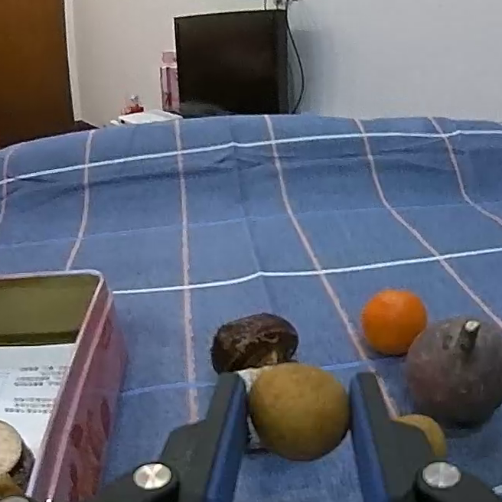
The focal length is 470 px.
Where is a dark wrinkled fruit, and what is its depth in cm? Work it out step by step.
Position in the image: (265, 338)
Edge pixels: (211, 348), (297, 333)
Apparent span = √((297 − 211)² + (348 − 333)²) = 87 px
Actual span ≈ 4.0 cm
Distance from the camera = focal length × actual span ÷ apparent span = 470 × 4.0 ÷ 87 = 21.6 cm
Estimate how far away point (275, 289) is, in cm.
29.2
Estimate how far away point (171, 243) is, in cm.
34.6
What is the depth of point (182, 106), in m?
2.10
